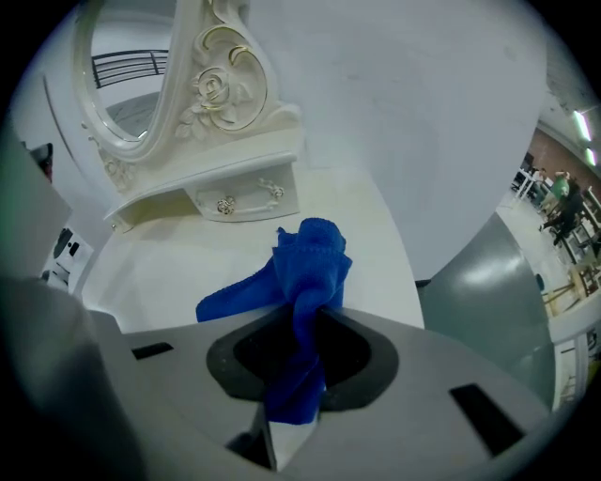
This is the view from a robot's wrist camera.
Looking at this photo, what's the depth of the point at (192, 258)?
It's about 172 mm away.
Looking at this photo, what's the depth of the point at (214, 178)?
It's about 132 mm away.
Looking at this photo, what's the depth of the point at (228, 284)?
It's about 140 mm away.
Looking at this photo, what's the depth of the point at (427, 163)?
It's about 215 mm away.
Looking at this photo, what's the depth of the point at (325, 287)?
It's about 97 mm away.
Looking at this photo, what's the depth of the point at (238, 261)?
It's about 158 mm away.
